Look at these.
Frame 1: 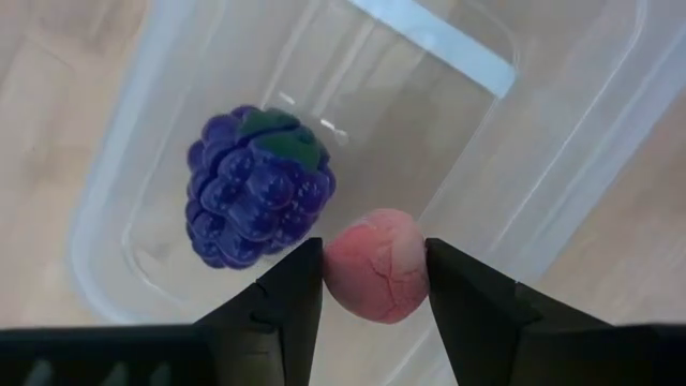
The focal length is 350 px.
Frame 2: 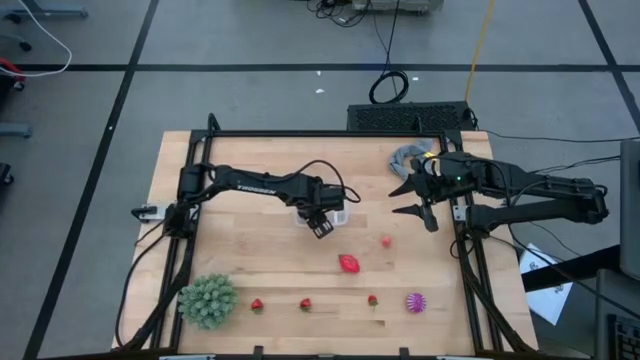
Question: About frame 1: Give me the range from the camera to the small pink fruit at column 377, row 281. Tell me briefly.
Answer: Roughly 0.089 m.

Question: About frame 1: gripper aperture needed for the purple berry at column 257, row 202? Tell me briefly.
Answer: Roughly 0.048 m.

